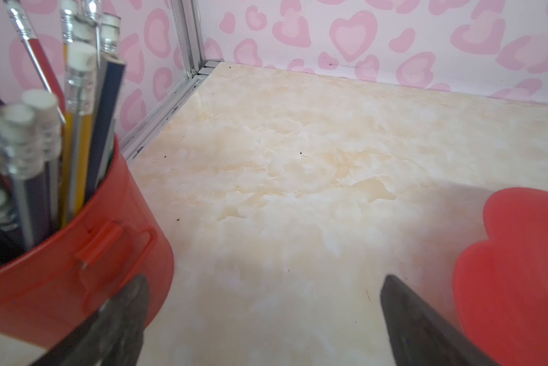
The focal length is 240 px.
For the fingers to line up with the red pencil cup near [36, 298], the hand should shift 9.1 centimeters to the left.
